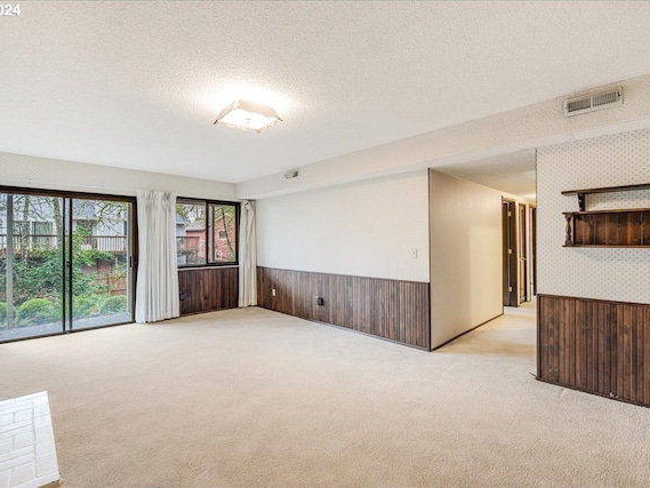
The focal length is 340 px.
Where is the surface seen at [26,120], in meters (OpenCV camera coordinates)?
(-2.92, -1.21, 3.44)

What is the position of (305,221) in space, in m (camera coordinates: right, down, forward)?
(-0.33, -0.40, 6.01)

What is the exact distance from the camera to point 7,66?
2.39 meters

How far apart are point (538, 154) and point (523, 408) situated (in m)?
2.30

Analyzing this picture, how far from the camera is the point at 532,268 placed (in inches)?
299

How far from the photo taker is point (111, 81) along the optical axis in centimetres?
262

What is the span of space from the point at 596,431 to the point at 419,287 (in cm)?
218

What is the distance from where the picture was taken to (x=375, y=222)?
15.8 ft

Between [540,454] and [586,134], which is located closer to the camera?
[540,454]

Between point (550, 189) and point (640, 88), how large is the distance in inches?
38.5

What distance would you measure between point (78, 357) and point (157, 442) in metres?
2.59

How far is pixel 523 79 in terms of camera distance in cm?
254

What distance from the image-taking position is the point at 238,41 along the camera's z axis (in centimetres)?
207

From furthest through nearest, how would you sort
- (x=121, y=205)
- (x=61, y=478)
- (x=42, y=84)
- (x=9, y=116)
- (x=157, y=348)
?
(x=121, y=205) → (x=157, y=348) → (x=9, y=116) → (x=42, y=84) → (x=61, y=478)

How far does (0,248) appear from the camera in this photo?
4883 mm

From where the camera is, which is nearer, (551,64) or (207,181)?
(551,64)

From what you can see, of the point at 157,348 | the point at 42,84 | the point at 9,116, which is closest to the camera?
the point at 42,84

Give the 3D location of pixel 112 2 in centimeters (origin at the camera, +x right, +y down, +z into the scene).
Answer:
(-106, -121, 175)

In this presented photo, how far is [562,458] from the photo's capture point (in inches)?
81.4

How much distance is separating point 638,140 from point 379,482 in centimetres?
321

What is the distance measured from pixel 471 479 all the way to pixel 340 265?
3623 millimetres

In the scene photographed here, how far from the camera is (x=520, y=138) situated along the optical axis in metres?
3.06

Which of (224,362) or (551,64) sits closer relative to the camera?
(551,64)
